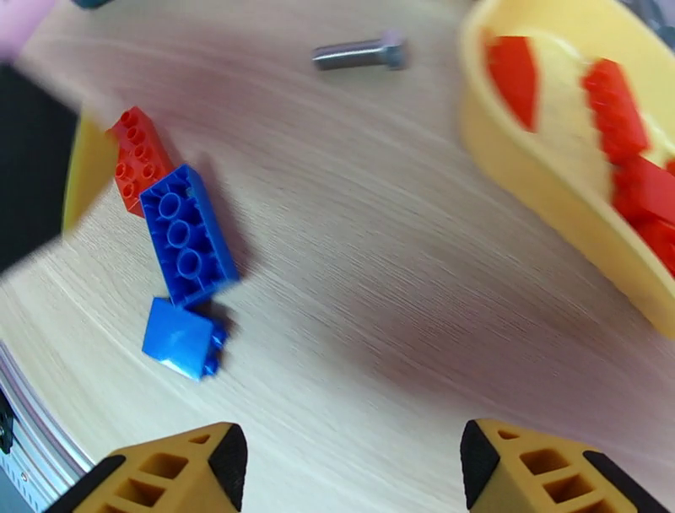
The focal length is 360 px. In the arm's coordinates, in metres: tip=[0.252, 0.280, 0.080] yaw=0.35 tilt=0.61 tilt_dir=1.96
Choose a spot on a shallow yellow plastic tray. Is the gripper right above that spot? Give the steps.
Shallow yellow plastic tray: at (553, 168)
Where the gripper would land: (358, 388)
Error right in the picture ≈ 0.071 m
Error up in the picture ≈ 0.084 m
Picture right, in the arm's axes = (cos(yaw), sin(yaw)) = (cos(0.35), sin(0.35)) = (0.939, 0.343)
Picture up, in the arm's axes = (-sin(yaw), cos(yaw)) = (-0.343, 0.939)
Move = error right × picture right + error up × picture up = 0.071 × (0.939, 0.343) + 0.084 × (-0.343, 0.939) = (0.038, 0.103) m
Target = tip + move = (0.252, 0.280) + (0.038, 0.103) = (0.290, 0.383) m
Distance to move = √(0.038² + 0.103²) = 0.110 m
Lined up (within 0.02 m)? 0.110 ≥ 0.02, so no
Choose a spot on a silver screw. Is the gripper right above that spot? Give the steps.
Silver screw: at (387, 51)
Where the gripper would land: (358, 388)
Error right in the picture ≈ 0.019 m
Error up in the picture ≈ 0.172 m
Picture right, in the arm's axes = (cos(yaw), sin(yaw)) = (cos(0.35), sin(0.35)) = (0.939, 0.343)
Picture up, in the arm's axes = (-sin(yaw), cos(yaw)) = (-0.343, 0.939)
Move = error right × picture right + error up × picture up = 0.019 × (0.939, 0.343) + 0.172 × (-0.343, 0.939) = (-0.041, 0.168) m
Target = tip + move = (0.252, 0.280) + (-0.041, 0.168) = (0.211, 0.448) m
Distance to move = √((-0.041)² + 0.168²) = 0.173 m
Lined up (within 0.02 m)? 0.173 ≥ 0.02, so no
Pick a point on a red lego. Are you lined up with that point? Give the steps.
Red lego: at (624, 139)
Where the gripper would land: (358, 388)
Error right in the picture ≈ 0.155 m
Error up in the picture ≈ 0.125 m
Picture right, in the arm's axes = (cos(yaw), sin(yaw)) = (cos(0.35), sin(0.35)) = (0.939, 0.343)
Picture up, in the arm's axes = (-sin(yaw), cos(yaw)) = (-0.343, 0.939)
Move = error right × picture right + error up × picture up = 0.155 × (0.939, 0.343) + 0.125 × (-0.343, 0.939) = (0.103, 0.171) m
Target = tip + move = (0.252, 0.280) + (0.103, 0.171) = (0.355, 0.451) m
Distance to move = √(0.103² + 0.171²) = 0.200 m
Lined up (within 0.02 m)? 0.200 ≥ 0.02, so no
